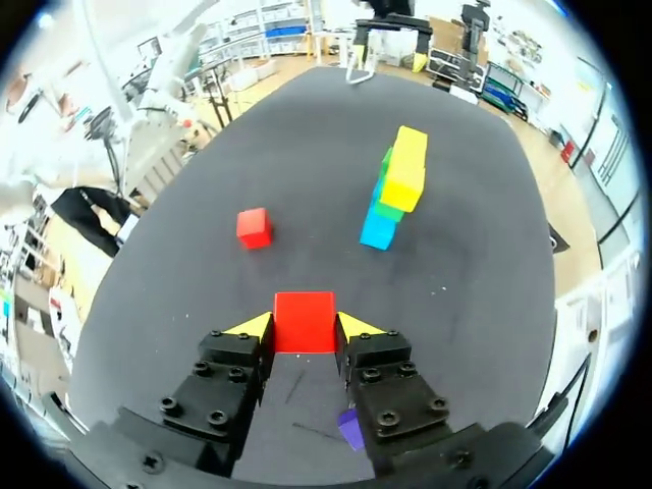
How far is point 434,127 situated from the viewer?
0.335m

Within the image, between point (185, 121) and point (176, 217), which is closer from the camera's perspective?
point (176, 217)

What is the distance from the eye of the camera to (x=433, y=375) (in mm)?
150

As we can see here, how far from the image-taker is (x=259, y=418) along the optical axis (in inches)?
5.69

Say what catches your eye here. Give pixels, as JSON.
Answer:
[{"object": "purple cube", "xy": [350, 428]}]

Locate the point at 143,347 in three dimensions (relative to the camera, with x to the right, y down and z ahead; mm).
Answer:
(-211, 137, 179)

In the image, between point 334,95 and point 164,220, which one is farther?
point 334,95

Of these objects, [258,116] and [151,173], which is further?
[151,173]

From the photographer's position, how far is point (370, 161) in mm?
290

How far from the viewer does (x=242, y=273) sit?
0.222 meters

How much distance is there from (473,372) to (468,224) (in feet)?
0.589

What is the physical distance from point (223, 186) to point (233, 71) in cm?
403.6

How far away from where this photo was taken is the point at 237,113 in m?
2.044

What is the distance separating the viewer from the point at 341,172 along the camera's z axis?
0.282m

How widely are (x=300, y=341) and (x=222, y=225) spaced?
20.3cm

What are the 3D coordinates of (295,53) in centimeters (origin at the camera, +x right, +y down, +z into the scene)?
(-36.2, -400.5, 339.0)

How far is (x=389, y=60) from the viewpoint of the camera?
276.5cm
